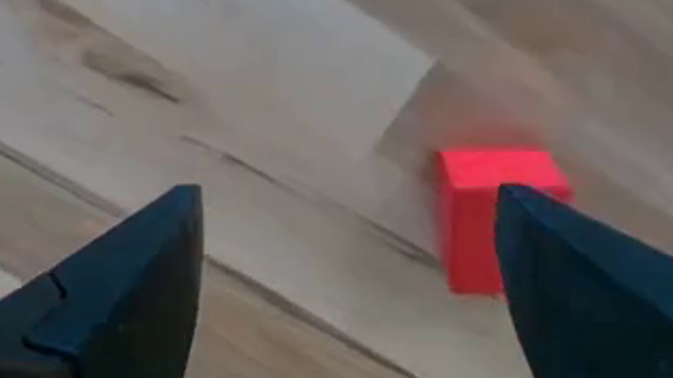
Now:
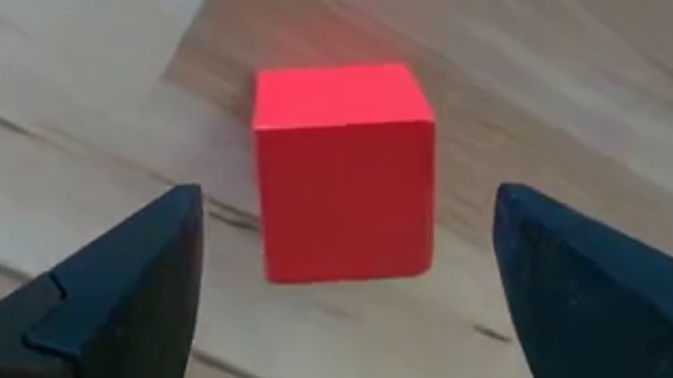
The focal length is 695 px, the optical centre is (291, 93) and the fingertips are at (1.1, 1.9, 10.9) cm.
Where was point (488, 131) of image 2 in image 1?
[604, 202]
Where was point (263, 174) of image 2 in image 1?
[442, 221]
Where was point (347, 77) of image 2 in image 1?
[506, 158]
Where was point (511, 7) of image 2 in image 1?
[622, 118]
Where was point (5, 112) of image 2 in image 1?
[263, 167]
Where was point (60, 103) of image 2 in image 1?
[300, 163]
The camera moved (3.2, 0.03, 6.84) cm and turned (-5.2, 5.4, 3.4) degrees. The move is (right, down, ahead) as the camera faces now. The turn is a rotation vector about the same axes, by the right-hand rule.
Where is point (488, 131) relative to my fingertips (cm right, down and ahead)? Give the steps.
In image 1: (604, 202)
Lens distortion: small
Without the rotation = (604, 202) rotated by (5.2, -5.4, -3.4) degrees = (530, 119)
Parallax in x = 530 - 488 = 42 px
Pixels from centre = 530 - 291 = 239 px
Depth = (focal length * move right - pixels from centre * move ahead) / parallax = (695 * 3.2 - 239 * 6.84) / 42 = (2224 - 1634.76) / 42 = 589.24 / 42 = 14.0 cm
Right of the camera = (x - centre x) * depth / focal length = (488 - 291) * 14.0 / 695 = 4.0 cm
Down from the camera = (y - centre y) * depth / focal length = (131 - 93) * 14.0 / 695 = 0.8 cm
From the fingertips = (right, down, depth) - fingertips = (4.0, 0.8, 14.0) - (1.1, 1.9, 10.9) = (2.9, -1.1, 3.1) cm
If I closed now, would that point be between the fingertips? no
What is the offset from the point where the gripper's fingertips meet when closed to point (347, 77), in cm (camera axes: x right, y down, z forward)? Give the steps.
In image 1: (506, 158)
Lens distortion: small
Without the rotation = (506, 158) rotated by (5.2, -5.4, -3.4) degrees = (437, 83)
Parallax in x = 437 - 347 = 90 px
Pixels from centre = 437 - 291 = 146 px
Depth = (focal length * move right - pixels from centre * move ahead) / parallax = (695 * 3.2 - 146 * 6.84) / 90 = (2224 - 998.64) / 90 = 1225.36 / 90 = 13.6 cm
Right of the camera = (x - centre x) * depth / focal length = (347 - 291) * 13.6 / 695 = 1.1 cm
Down from the camera = (y - centre y) * depth / focal length = (77 - 93) * 13.6 / 695 = -0.3 cm
From the fingertips = (right, down, depth) - fingertips = (1.1, -0.3, 13.6) - (1.1, 1.9, 10.9) = (0.0, -2.2, 2.7) cm
If I closed now, would that point be between the fingertips? no
